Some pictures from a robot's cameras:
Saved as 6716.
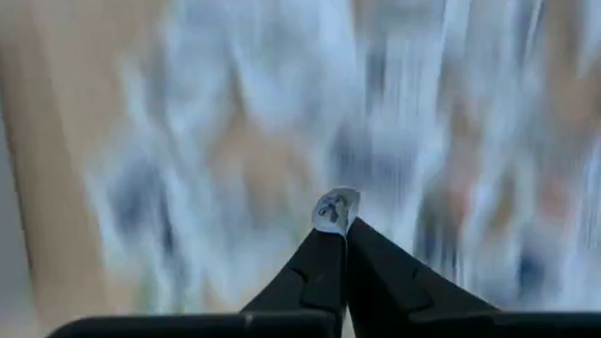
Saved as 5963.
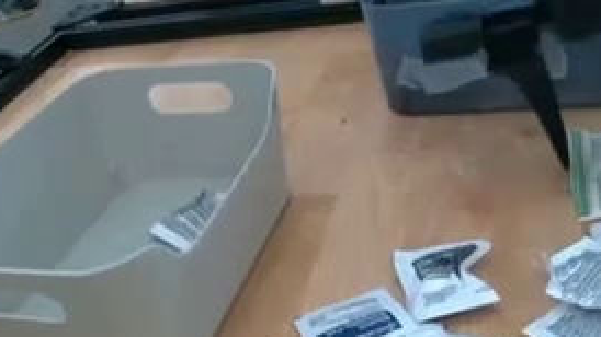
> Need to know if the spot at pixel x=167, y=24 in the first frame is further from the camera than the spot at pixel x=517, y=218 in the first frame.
yes
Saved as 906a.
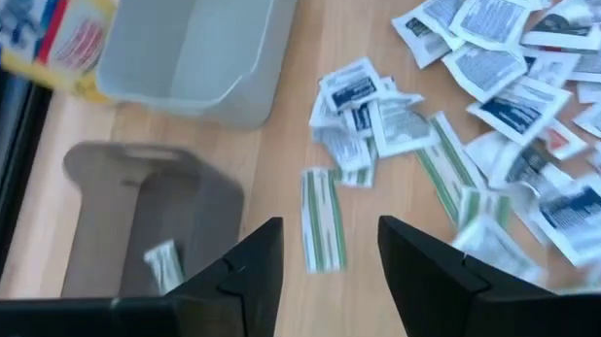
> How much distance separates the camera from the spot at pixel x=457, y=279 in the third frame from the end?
about 16.5 cm
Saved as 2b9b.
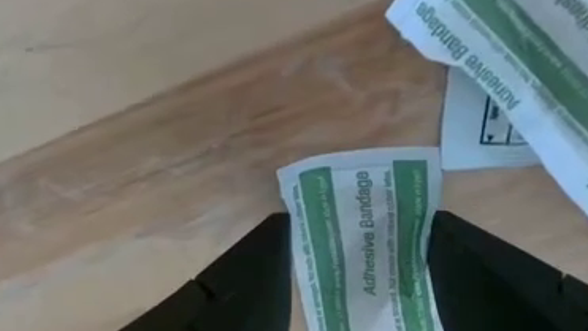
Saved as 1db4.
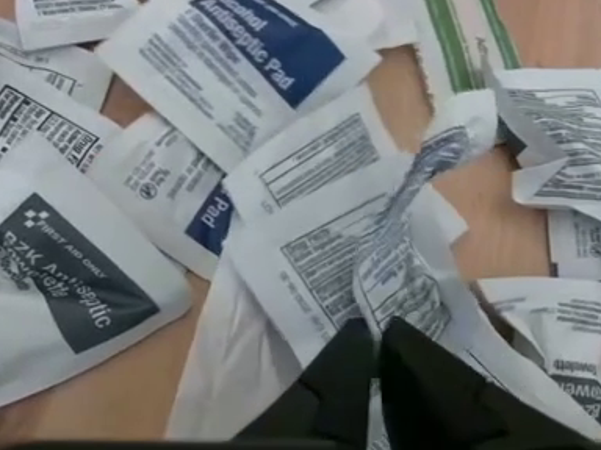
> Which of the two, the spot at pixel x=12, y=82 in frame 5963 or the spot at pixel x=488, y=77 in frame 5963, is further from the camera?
the spot at pixel x=12, y=82 in frame 5963
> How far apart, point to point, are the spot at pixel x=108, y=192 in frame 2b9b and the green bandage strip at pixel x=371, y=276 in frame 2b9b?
about 5.6 cm
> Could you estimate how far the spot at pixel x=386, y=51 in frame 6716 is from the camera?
about 17.1 cm
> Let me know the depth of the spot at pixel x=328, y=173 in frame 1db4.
about 12.5 cm
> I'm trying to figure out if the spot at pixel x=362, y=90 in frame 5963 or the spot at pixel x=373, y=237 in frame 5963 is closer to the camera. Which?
the spot at pixel x=373, y=237 in frame 5963
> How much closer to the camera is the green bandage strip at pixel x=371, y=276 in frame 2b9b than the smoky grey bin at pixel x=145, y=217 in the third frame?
21.3 cm
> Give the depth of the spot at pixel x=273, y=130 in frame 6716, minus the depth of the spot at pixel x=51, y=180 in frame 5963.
-23.1 cm
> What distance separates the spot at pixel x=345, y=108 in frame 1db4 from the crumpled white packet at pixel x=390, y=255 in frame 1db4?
about 4.0 cm
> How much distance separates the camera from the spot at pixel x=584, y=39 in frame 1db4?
about 16.4 cm
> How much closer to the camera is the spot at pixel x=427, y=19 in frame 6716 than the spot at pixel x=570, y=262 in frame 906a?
4.5 cm
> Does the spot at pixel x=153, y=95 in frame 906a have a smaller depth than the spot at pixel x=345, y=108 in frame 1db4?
no
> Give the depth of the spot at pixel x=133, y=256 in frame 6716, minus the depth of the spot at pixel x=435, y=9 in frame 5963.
-25.3 cm
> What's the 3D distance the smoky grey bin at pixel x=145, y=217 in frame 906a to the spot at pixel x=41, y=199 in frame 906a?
about 15.7 cm
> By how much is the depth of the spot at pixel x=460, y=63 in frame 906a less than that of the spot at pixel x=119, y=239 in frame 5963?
17.7 cm
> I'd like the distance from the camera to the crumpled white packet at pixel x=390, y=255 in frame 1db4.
about 12.1 cm
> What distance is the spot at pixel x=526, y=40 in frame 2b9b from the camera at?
about 8.4 cm
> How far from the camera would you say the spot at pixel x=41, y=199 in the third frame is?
about 36.8 cm
